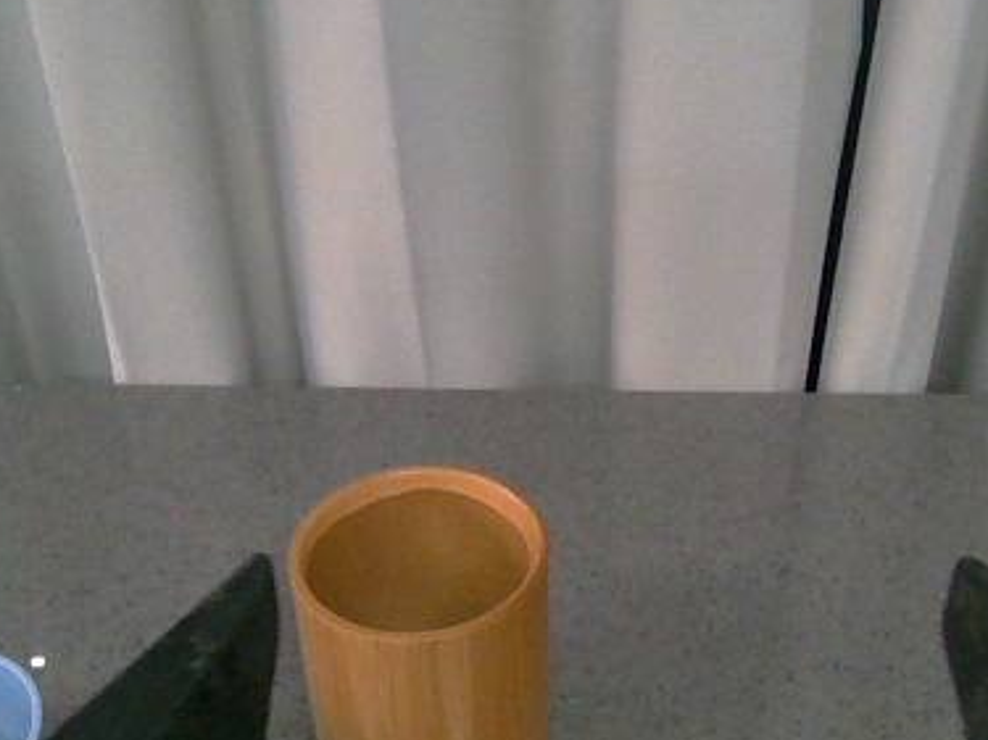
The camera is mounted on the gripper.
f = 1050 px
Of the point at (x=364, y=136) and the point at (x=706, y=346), the point at (x=364, y=136) is higher.
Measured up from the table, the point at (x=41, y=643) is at 0.000 meters.
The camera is 0.345 meters above the table.
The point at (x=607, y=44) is 0.207 meters above the table.
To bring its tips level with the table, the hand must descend 0.275 meters.
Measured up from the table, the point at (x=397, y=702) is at 0.102 meters.
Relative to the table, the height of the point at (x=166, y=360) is 0.017 meters.
